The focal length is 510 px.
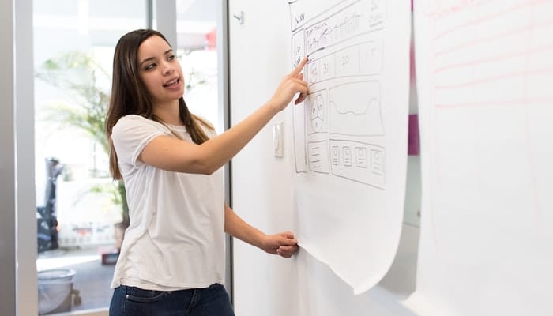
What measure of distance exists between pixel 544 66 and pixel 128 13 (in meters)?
2.33

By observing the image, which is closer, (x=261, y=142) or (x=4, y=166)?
(x=261, y=142)

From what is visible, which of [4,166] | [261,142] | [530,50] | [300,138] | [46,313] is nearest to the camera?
[530,50]

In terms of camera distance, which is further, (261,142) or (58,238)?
(58,238)

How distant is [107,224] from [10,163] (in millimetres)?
831

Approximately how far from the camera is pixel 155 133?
3.90 feet

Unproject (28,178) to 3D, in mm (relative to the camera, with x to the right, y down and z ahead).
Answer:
(-1052, 85, 2150)

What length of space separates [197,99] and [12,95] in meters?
1.16

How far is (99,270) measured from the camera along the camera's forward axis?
2844mm

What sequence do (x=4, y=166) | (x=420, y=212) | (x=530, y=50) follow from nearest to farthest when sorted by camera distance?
(x=530, y=50) → (x=420, y=212) → (x=4, y=166)

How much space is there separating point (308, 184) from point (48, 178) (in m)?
1.82

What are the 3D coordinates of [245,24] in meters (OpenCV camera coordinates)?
(-0.10, -0.44, 1.69)

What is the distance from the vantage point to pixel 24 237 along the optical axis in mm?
2164

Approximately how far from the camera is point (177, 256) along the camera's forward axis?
129 cm

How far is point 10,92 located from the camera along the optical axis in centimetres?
207

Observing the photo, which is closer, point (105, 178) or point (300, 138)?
point (300, 138)

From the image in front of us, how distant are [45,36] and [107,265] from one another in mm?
1268

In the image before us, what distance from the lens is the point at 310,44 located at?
3.74 ft

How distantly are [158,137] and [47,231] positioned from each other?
5.82ft

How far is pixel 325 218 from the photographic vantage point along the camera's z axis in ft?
3.63

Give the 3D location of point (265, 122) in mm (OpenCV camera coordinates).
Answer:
(-26, -79, 1136)

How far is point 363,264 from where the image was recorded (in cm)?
92

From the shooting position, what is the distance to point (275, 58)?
141cm
